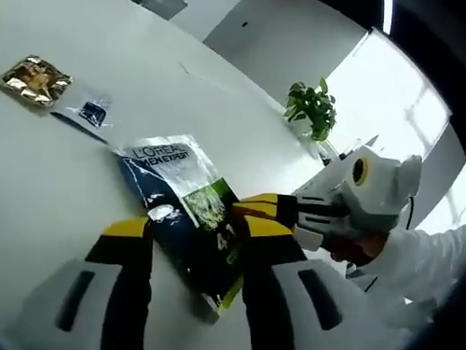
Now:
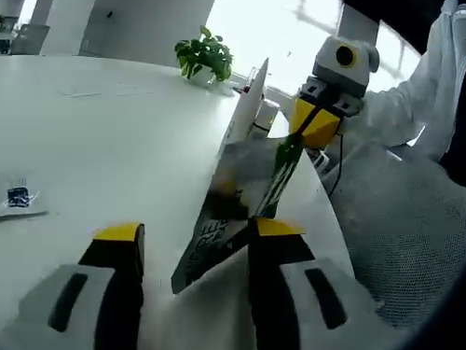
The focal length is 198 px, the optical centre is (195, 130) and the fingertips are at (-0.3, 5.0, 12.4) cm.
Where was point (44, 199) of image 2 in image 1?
[112, 131]
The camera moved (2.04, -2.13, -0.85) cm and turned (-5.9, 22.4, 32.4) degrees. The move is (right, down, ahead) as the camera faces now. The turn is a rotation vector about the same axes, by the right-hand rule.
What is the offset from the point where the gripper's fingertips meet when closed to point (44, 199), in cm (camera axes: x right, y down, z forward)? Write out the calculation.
In image 1: (112, 131)
Lens distortion: too large to triangulate
Estimated depth ≈ 13.0 cm
Right of the camera ≈ -13.5 cm
Down from the camera ≈ 6.2 cm
Offset = (right, down, depth) − fingertips = (-13.5, 6.2, 13.0) − (-0.3, 5.0, 12.4) = (-13.2, 1.2, 0.6) cm
Between the fingers? no
